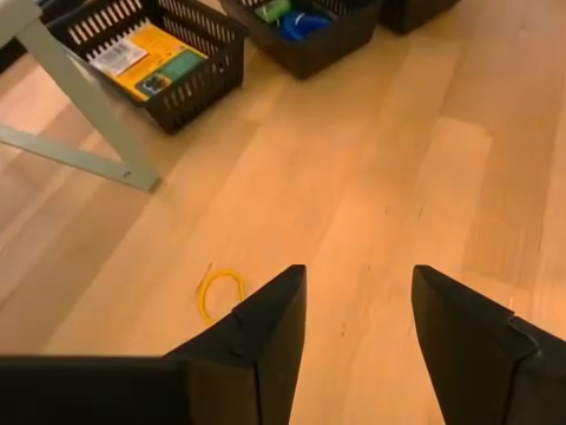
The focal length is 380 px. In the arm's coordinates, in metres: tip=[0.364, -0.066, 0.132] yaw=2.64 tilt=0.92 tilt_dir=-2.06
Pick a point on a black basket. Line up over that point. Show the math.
Black basket: at (109, 18)
Spot straight below the gripper: (346, 375)
Offset right in the picture ≈ -0.216 m
Offset up in the picture ≈ 0.311 m
Picture right, in the arm's axes = (cos(yaw), sin(yaw)) = (cos(2.64), sin(2.64)) = (-0.877, 0.481)
Picture up, in the arm's axes = (-sin(yaw), cos(yaw)) = (-0.481, -0.877)
Move = offset right × picture right + offset up × picture up = -0.216 × (-0.877, 0.481) + 0.311 × (-0.481, -0.877) = (0.040, -0.377) m
Target = tip + move = (0.364, -0.066) + (0.040, -0.377) = (0.404, -0.443) m
Length of the move = √(0.040² + (-0.377)²) = 0.379 m
Lined up before moving (within 0.02 m)? 0.379 ≥ 0.02, so no
